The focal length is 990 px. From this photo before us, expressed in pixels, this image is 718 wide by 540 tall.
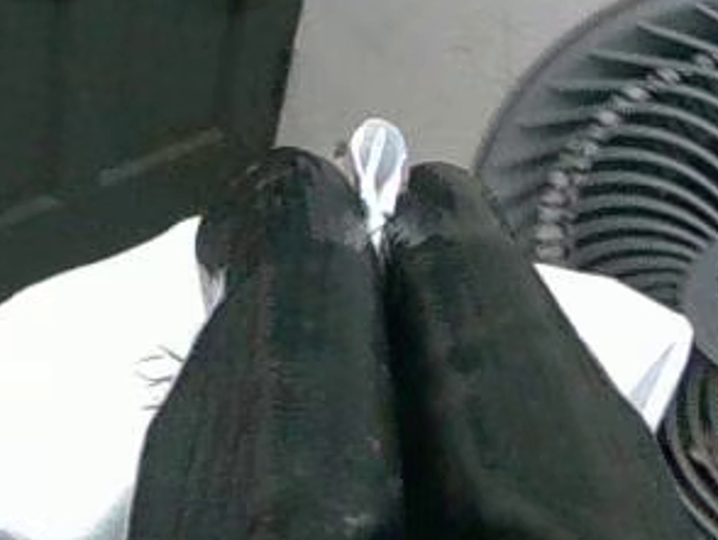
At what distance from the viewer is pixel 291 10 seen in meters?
1.415

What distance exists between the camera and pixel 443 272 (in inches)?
3.06

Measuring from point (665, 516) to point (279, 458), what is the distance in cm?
2.4

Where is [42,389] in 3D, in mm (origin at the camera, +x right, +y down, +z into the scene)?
(-33, 12, 102)

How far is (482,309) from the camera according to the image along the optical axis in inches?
2.86

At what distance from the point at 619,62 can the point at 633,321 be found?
31.6 cm

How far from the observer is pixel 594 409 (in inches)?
2.62

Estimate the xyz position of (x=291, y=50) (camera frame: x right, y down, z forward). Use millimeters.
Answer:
(-102, -329, 1460)

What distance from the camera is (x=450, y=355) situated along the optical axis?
70mm

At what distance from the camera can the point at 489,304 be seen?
0.073m

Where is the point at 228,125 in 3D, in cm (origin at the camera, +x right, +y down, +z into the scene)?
(-19.2, -20.9, 142.2)

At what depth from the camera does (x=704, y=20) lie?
1.273 feet

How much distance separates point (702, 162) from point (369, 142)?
0.336 m

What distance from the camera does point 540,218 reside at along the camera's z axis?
17.47 inches

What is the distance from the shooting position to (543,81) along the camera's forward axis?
0.415 m
